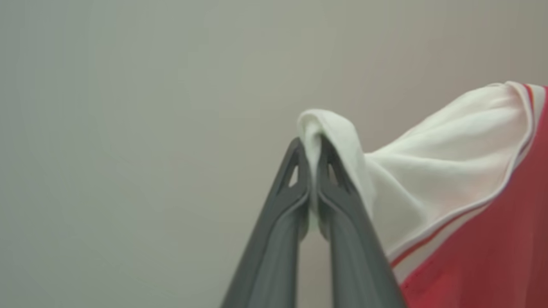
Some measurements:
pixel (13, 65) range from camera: 22.4 centimetres
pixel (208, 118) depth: 25.2 centimetres
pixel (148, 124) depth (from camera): 24.7 centimetres
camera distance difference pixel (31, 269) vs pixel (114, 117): 3.7 centimetres
